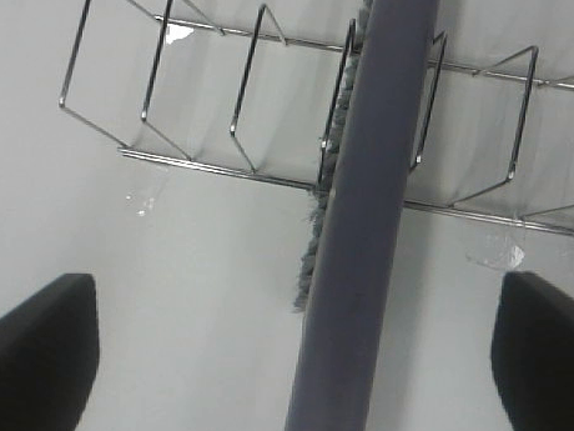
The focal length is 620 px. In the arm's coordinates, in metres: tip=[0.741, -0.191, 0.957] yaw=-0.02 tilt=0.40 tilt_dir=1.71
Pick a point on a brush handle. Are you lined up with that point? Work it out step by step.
Brush handle: at (325, 427)
Spot straight below the gripper: (312, 223)
Gap right in the picture ~ 0.007 m
Gap up in the picture ~ -0.066 m
Picture right, in the arm's axes = (cos(yaw), sin(yaw)) = (cos(-0.02), sin(-0.02)) = (1.000, -0.020)
Picture up, in the arm's axes = (-sin(yaw), cos(yaw)) = (0.020, 1.000)
Move = gap right * picture right + gap up * picture up = 0.007 * (1.000, -0.020) + (-0.066) * (0.020, 1.000) = (0.006, -0.066) m
Goal = tip + move = (0.741, -0.191) + (0.006, -0.066) = (0.747, -0.257) m
Distance to move = sqrt(0.006**2 + (-0.066)**2) = 0.066 m
Lined up (within 0.02 m)? 0.066 >= 0.02, so no
